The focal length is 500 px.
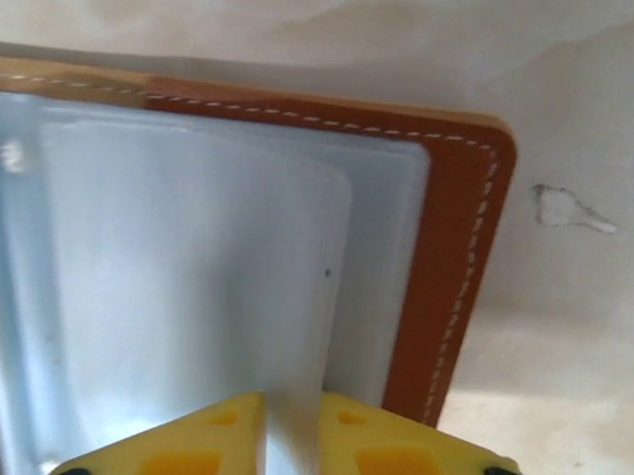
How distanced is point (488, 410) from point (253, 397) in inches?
2.02

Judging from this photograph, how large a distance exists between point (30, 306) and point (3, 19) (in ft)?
0.165

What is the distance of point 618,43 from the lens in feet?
0.252

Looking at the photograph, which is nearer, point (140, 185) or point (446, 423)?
point (140, 185)

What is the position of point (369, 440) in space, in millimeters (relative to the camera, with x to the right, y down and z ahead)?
(8, 29, 72)

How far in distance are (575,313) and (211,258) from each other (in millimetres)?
68

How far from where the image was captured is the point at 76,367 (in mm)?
94

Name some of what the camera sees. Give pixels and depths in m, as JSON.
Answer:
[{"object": "pale leaf", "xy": [199, 262], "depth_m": 0.084}]

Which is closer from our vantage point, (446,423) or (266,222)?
(266,222)

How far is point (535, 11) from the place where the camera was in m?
0.075

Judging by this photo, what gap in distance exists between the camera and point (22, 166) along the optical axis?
0.080m

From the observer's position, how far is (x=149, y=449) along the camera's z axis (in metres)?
0.069

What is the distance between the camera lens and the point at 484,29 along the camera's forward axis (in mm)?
76

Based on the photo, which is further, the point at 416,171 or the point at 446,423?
the point at 446,423

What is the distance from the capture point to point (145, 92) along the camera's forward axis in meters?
0.076

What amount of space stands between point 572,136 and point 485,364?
0.046 m

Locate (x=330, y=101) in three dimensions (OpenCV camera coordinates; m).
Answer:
(0.002, -0.022, 0.079)

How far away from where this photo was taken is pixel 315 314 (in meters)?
0.087
